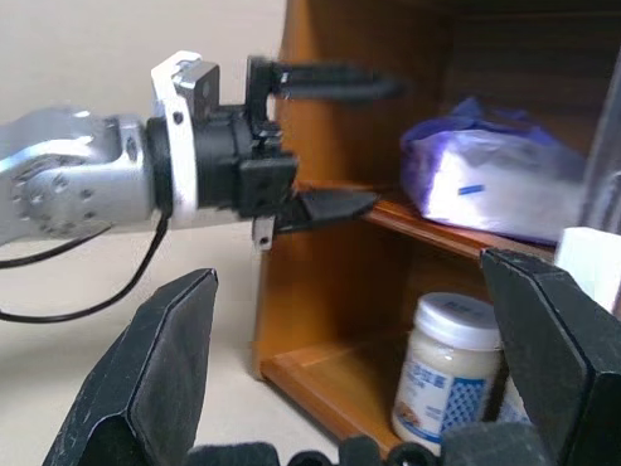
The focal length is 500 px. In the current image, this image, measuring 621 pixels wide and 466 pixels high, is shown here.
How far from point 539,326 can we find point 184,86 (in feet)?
0.635

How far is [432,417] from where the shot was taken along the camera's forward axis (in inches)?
11.42

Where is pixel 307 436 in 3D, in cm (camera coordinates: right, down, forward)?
(-0.1, 14.2, 34.3)

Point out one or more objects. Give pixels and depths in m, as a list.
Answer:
- purple box (494, 179): 0.253 m

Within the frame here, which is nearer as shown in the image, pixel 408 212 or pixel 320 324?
pixel 408 212

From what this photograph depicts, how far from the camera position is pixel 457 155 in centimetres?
25.9

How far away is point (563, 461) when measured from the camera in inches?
2.92

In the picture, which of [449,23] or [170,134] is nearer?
[170,134]

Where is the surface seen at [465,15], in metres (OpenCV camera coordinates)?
(0.119, -0.167, 0.386)

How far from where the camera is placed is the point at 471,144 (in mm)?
254

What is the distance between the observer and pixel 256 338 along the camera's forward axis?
0.374 metres

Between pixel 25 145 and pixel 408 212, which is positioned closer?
pixel 25 145

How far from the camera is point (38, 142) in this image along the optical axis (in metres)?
0.204

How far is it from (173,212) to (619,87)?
19.8cm

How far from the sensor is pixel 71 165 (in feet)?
0.685

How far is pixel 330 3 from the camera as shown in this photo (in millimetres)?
329

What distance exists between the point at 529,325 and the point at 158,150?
7.41 inches

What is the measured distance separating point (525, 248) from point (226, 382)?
0.853 feet
